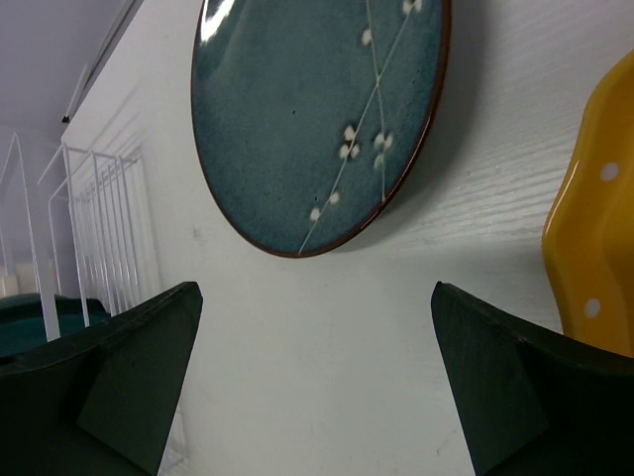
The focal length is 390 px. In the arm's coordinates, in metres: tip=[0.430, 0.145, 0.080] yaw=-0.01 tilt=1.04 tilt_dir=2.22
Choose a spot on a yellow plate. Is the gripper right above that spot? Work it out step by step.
Yellow plate: pixel (588, 230)
Spot straight below the gripper: (418, 266)
Offset right in the picture ≈ 0.075 m
Offset up in the picture ≈ 0.024 m
Picture right, in the arm's axes = (cos(yaw), sin(yaw)) = (cos(-0.01), sin(-0.01)) = (1.000, -0.010)
Picture up, in the arm's axes = (-sin(yaw), cos(yaw)) = (0.010, 1.000)
Move = offset right × picture right + offset up × picture up = 0.075 × (1.000, -0.010) + 0.024 × (0.010, 1.000) = (0.075, 0.023) m
New position = tip + move = (0.430, 0.145) + (0.075, 0.023) = (0.505, 0.168) m
Distance to move = √(0.075² + 0.023²) = 0.078 m
Lined up (within 0.02 m)? 0.078 ≥ 0.02, so no
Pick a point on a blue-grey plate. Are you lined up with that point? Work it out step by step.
Blue-grey plate: pixel (315, 93)
Spot straight below the gripper: (418, 266)
Offset right in the picture ≈ -0.064 m
Offset up in the picture ≈ 0.095 m
Picture right, in the arm's axes = (cos(yaw), sin(yaw)) = (cos(-0.01), sin(-0.01)) = (1.000, -0.010)
Picture up, in the arm's axes = (-sin(yaw), cos(yaw)) = (0.010, 1.000)
Move = offset right × picture right + offset up × picture up = -0.064 × (1.000, -0.010) + 0.095 × (0.010, 1.000) = (-0.063, 0.096) m
New position = tip + move = (0.430, 0.145) + (-0.063, 0.096) = (0.367, 0.241) m
Distance to move = √((-0.063)² + 0.096²) = 0.115 m
Lined up (within 0.02 m)? 0.115 ≥ 0.02, so no
